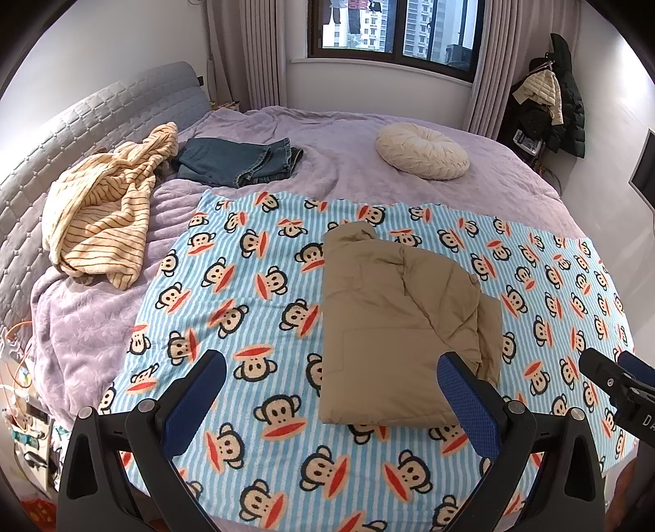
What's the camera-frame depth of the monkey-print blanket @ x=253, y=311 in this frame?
Approx. 0.467 m.
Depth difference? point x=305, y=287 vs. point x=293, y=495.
Approx. 0.248 m.
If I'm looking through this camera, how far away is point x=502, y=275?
Approx. 0.522 m.
